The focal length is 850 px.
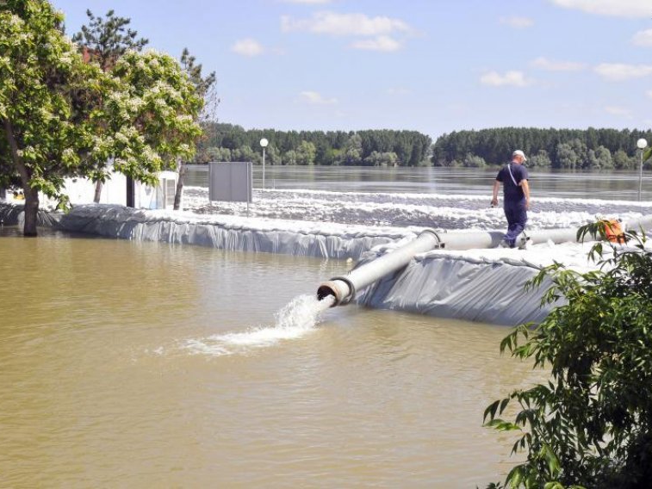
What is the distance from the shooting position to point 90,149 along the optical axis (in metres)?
23.7

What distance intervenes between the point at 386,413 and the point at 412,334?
3515 millimetres

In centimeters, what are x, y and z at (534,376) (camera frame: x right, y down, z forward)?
(210, 133, 860)

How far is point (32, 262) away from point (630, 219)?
12.7m

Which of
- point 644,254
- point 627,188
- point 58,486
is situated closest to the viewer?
point 644,254

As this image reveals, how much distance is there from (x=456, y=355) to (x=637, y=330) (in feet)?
19.1

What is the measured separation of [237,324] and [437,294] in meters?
2.91

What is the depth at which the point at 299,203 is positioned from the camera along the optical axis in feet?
105

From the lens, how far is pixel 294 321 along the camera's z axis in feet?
35.9

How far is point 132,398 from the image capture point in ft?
25.0

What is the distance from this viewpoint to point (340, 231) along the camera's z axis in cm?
1927

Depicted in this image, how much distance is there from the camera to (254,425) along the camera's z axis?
6.87 m

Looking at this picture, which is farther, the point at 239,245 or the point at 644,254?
the point at 239,245

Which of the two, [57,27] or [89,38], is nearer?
[57,27]

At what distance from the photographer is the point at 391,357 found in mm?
9442

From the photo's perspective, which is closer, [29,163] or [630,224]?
[630,224]

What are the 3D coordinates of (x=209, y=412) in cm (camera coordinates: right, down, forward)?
(-98, 142, 720)

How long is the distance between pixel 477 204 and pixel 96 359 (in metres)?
22.1

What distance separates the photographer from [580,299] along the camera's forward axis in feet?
13.7

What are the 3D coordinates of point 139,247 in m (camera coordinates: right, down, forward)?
(-4.62, 0.07, 21.16)

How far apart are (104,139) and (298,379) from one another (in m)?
16.7

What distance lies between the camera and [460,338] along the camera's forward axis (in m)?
10.5

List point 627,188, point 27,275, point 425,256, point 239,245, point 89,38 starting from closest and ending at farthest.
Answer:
point 425,256
point 27,275
point 239,245
point 89,38
point 627,188
